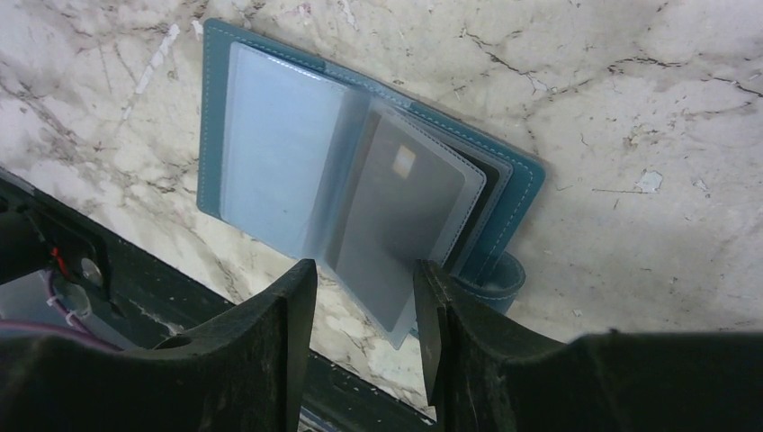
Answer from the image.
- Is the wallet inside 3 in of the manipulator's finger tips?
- yep
